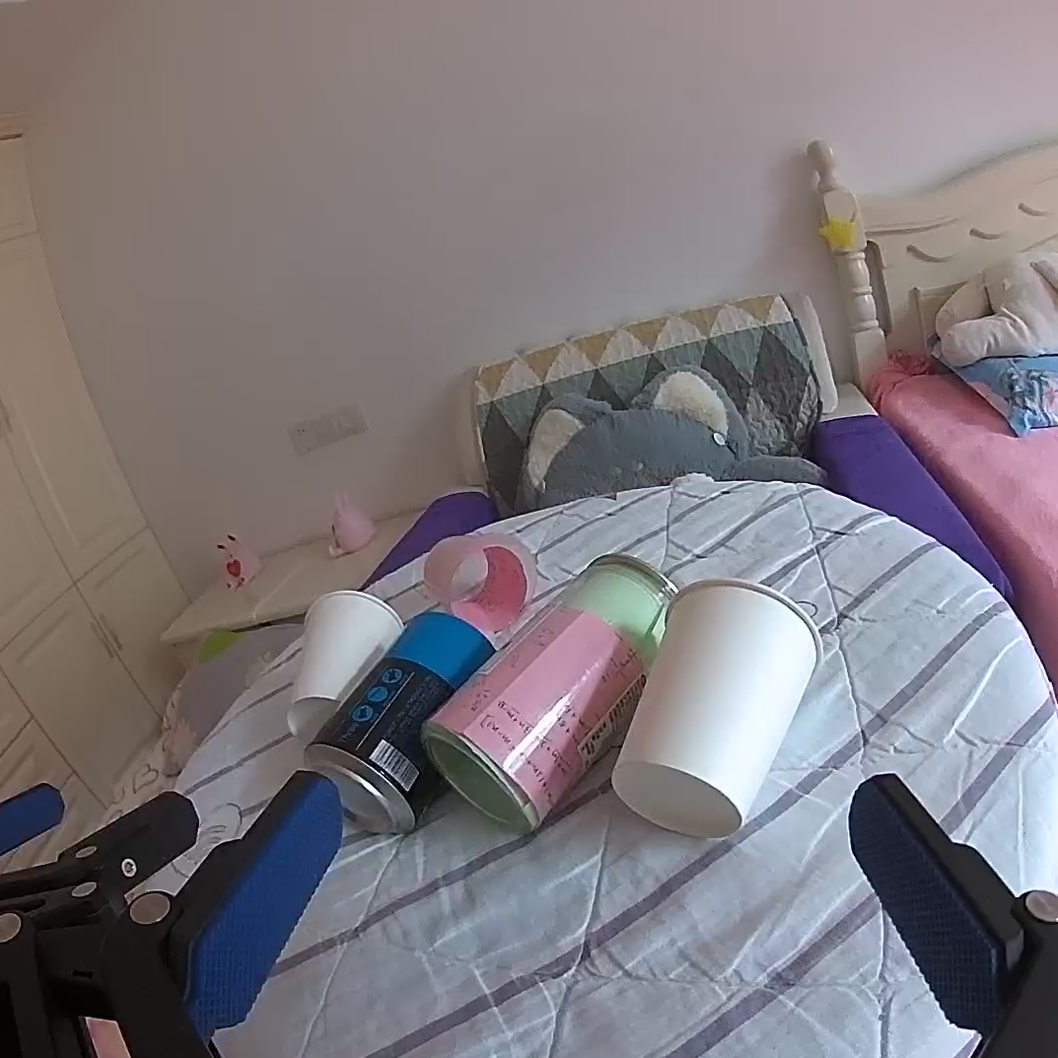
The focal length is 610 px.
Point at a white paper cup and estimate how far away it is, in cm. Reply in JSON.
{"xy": [738, 659], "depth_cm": 22.7}
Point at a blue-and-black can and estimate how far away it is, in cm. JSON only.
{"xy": [382, 769], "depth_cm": 25.4}
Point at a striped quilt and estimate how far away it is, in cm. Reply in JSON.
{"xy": [600, 1010], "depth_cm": 17.5}
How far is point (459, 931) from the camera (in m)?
0.219
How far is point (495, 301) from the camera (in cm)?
121.6
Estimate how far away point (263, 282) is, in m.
1.242
